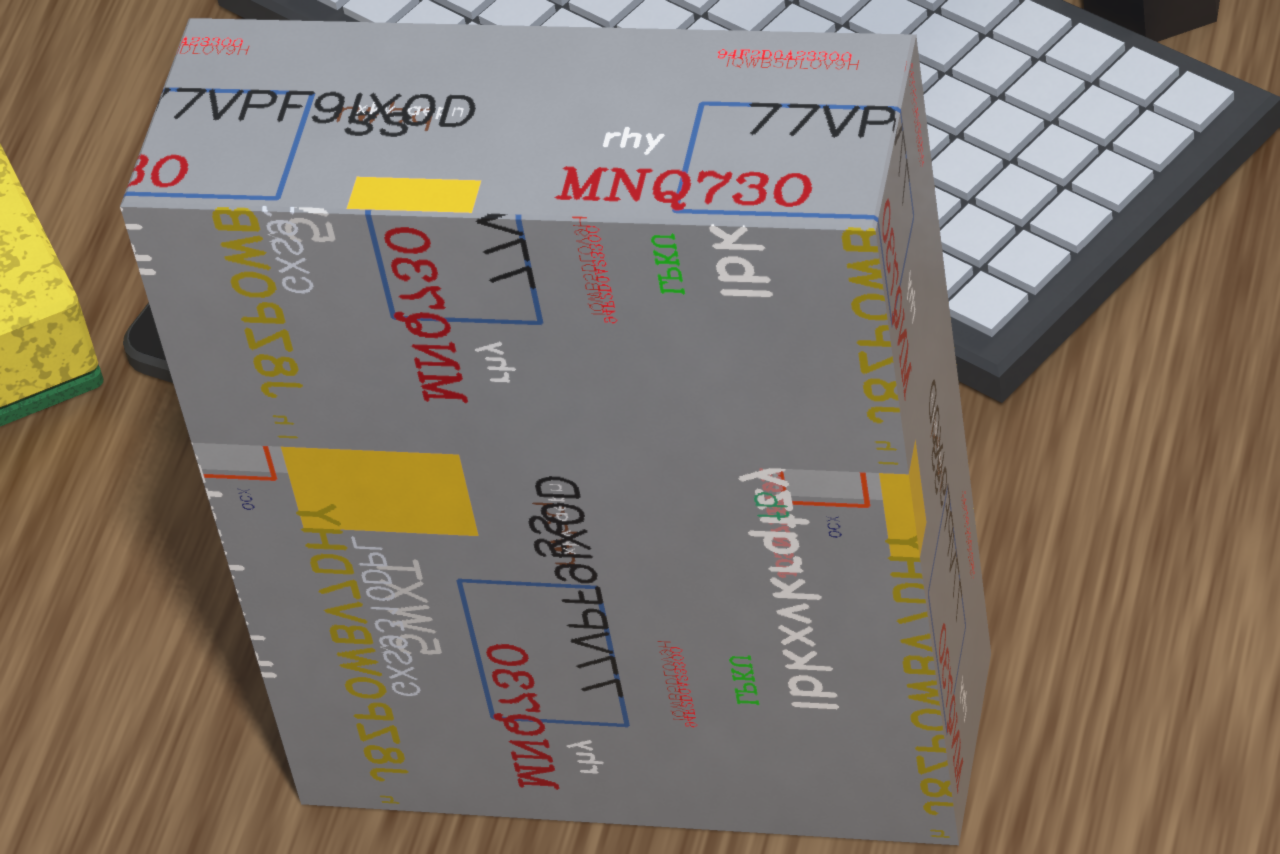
Q1. Range to the spot at pixel (966, 245), in mm?
A1. Roughly 1237 millimeters from the viewpoint.

Q2. Now find how far the box @ (578, 416) is from the spot at pixel (732, 517). (Unit: mm)
A2. About 45 millimeters, straight-line.

Q3. Checking: how far is the box @ (578, 416) from my camera right now, in mm?
A3. 1024 millimeters.

Q4. How far from the camera would you say the spot at pixel (149, 260) is, in mm?
A4. Depth: 1011 millimeters.

